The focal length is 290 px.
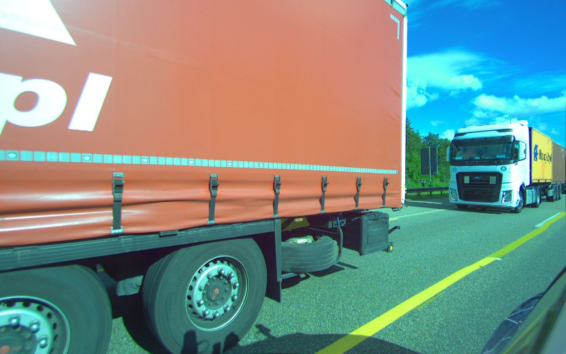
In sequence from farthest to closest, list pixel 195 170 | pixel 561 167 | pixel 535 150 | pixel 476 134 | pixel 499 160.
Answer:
pixel 561 167 → pixel 535 150 → pixel 476 134 → pixel 499 160 → pixel 195 170

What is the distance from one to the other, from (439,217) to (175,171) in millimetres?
10363

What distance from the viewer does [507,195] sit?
11.9 meters

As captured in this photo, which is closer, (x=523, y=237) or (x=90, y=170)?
(x=90, y=170)

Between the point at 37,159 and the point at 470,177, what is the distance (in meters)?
14.8

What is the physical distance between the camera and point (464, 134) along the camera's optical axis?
13316 millimetres

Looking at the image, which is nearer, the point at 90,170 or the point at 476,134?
the point at 90,170

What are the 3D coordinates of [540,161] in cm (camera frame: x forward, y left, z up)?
(1481, -1324, 57)

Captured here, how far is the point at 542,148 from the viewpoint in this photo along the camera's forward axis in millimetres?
15019

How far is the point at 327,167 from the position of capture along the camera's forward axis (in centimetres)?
307

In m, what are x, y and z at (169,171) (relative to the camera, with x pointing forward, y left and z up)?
(2.46, 0.93, 0.02)

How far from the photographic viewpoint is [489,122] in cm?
1304

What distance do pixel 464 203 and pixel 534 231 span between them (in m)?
5.75

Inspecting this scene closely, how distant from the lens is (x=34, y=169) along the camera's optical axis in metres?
1.87

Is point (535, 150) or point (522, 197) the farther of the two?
point (535, 150)

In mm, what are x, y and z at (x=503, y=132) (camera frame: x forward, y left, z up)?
(12223, -9349, 1669)

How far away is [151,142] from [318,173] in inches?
76.6

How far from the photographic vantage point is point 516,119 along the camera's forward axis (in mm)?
13310

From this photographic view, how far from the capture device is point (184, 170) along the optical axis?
2.53 m

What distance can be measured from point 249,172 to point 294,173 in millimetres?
629

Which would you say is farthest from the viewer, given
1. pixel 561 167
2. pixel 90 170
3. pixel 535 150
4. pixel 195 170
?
pixel 561 167

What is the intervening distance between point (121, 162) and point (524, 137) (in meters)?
15.8

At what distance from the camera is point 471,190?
42.1ft
